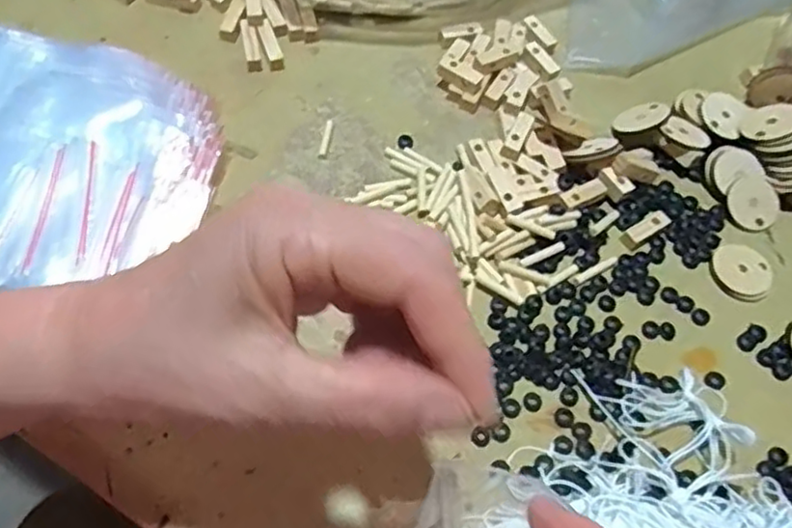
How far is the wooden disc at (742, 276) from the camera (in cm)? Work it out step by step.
Endpoints: (711, 272), (773, 272)
Actual size ≈ 3.8 cm
Size in pixels = 773 - 711 = 62 px
Focal length ≈ 660 px
Depth = focal length * actual size / size in pixels = 660 * 3.8 / 62 = 40.5 cm
